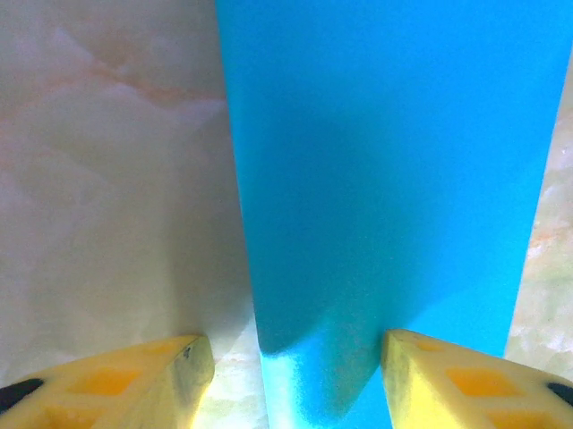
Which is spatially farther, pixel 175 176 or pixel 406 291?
pixel 406 291

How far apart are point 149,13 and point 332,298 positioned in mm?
74

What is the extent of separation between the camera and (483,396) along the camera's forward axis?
0.200 feet

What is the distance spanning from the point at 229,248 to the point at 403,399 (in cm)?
5.2

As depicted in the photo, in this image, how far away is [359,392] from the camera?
0.349 feet

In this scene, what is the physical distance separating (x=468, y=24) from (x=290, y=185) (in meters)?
0.05

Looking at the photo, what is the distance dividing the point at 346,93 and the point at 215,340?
0.07 m

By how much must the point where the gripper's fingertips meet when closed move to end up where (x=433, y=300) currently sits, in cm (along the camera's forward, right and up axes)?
(0.9, 4.3, 0.4)

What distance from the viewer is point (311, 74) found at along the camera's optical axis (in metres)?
0.07

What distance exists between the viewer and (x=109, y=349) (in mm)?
83

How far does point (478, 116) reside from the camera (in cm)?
8.7

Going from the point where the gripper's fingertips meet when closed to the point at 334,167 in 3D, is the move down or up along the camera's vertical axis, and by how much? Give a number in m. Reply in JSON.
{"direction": "up", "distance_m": 0.040}

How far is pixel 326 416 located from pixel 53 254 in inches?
3.43

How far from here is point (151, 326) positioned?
84 mm

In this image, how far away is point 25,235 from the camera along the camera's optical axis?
0.07m

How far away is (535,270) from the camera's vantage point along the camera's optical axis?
0.383ft

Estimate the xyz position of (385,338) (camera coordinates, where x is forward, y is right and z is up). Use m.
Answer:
(0.091, 0.026, -0.032)

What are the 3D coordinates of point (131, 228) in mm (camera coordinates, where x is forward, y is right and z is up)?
(74, -33, -3)

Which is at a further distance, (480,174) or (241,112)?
(480,174)

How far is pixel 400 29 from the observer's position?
74 millimetres

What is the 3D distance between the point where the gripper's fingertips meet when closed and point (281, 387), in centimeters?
2.0

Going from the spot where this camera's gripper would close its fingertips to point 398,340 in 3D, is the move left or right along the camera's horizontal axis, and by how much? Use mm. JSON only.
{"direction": "right", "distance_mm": 25}

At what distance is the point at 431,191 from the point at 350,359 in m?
0.05

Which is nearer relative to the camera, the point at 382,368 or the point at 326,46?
the point at 326,46

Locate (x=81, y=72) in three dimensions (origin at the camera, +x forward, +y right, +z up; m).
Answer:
(0.062, -0.036, 0.025)
